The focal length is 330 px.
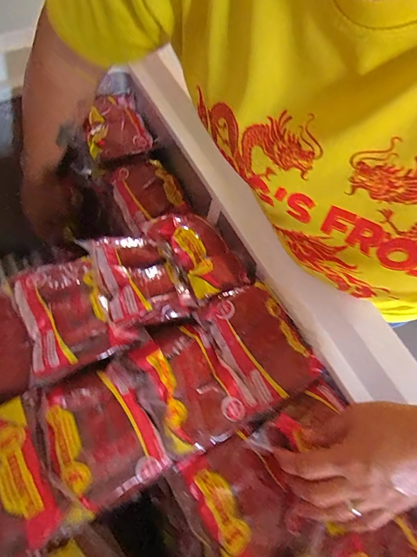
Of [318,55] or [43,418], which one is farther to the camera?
[43,418]

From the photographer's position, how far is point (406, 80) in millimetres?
153

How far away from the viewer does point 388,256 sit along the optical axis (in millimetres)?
225

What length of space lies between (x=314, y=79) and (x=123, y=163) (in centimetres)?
38.3

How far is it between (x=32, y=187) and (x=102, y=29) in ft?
0.870

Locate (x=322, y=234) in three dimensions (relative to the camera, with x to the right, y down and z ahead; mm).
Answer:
(90, -35, 265)

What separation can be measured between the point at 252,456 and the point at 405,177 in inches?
11.46

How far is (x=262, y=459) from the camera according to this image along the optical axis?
1.107ft

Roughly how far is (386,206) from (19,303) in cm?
35.2

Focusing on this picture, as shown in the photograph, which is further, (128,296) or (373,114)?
(128,296)

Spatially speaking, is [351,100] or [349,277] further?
[349,277]

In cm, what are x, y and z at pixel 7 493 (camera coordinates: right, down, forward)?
(-17.0, 18.1, 28.2)

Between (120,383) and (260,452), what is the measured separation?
0.517ft

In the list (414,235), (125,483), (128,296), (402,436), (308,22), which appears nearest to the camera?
(308,22)

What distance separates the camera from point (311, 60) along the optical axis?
7.10 inches

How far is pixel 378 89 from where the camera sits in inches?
6.43

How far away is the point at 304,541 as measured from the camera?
0.317 m

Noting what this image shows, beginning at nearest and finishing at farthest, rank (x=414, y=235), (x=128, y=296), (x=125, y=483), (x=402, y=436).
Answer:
(x=414, y=235) → (x=402, y=436) → (x=125, y=483) → (x=128, y=296)

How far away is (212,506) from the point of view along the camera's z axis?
0.315 metres

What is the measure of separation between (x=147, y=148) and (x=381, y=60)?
427 millimetres

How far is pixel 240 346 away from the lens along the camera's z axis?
1.198 feet

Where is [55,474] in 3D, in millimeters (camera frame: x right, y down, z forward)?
(-134, 171, 293)

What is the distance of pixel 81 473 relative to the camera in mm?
296
